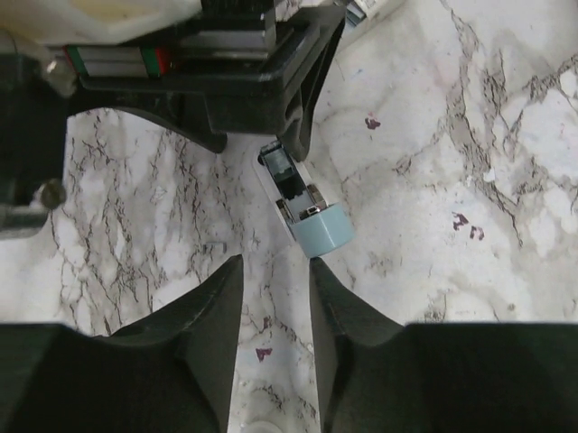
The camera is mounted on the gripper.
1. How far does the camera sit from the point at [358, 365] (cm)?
Its depth is about 4.9 cm.
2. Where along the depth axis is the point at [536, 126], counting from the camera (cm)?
It's roughly 21.4 cm from the lens.
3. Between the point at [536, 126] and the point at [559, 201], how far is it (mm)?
My estimate is 48 mm.
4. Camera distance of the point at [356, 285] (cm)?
Approximately 20.3 cm.
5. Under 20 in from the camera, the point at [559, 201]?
yes
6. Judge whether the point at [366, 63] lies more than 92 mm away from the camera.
yes
